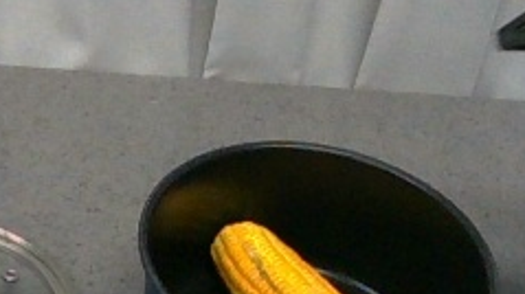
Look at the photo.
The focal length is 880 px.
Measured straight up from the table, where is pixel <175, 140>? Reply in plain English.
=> It's 0 mm up.
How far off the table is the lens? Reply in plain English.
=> The camera is at 351 mm.
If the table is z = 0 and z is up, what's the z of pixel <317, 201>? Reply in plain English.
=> It's 57 mm up.
